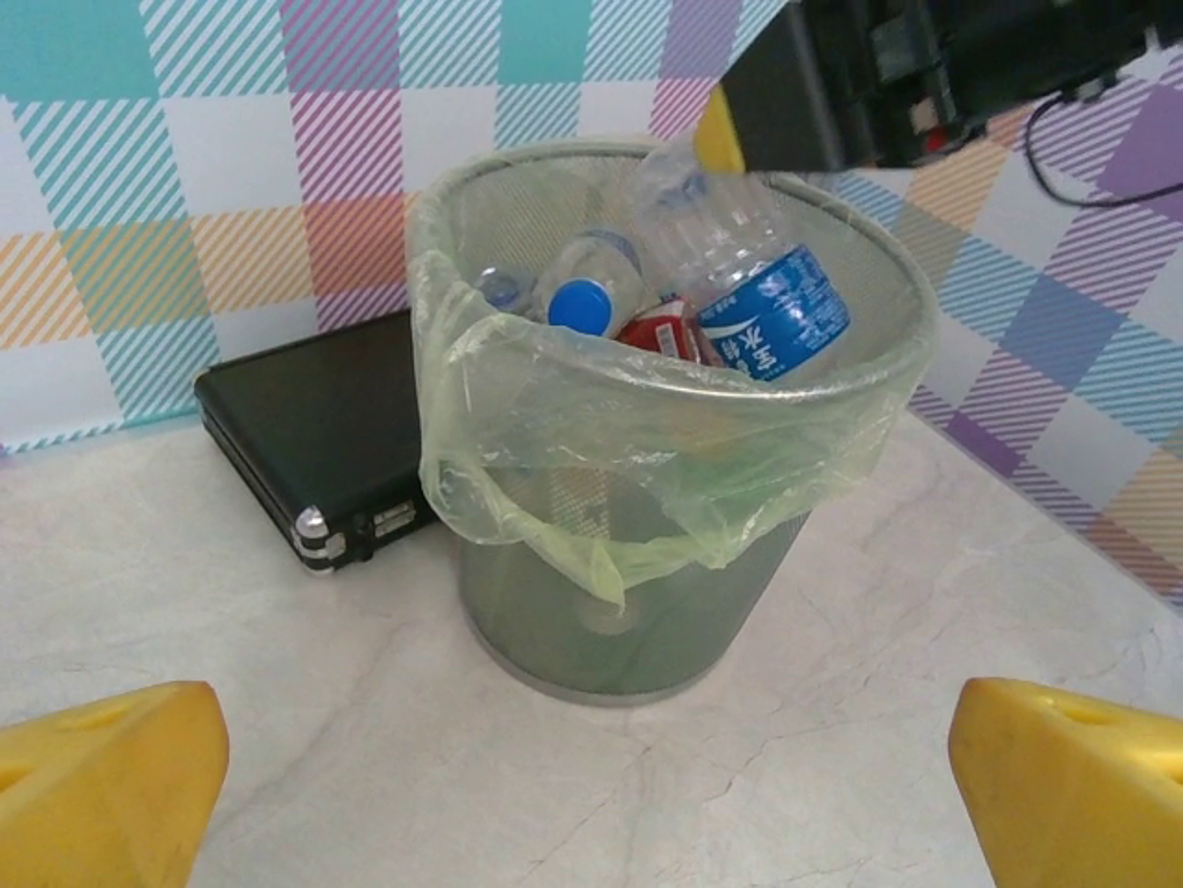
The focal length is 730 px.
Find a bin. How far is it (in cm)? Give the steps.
Pixel: (625, 491)
Edges: (424, 433), (906, 400)
Size in the image = √((906 - 424)² + (433 - 400)²) = 483 px
Real size ≈ 20.8 cm
Distance = focal length · real size / size in the image = 730 · 20.8 / 483 = 31.4 cm
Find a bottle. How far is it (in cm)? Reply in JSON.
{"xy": [594, 291], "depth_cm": 35.8}
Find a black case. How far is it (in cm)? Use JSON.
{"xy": [315, 417], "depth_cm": 55.3}
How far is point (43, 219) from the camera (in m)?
0.510
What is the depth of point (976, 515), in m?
0.676
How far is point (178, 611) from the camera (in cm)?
48.9
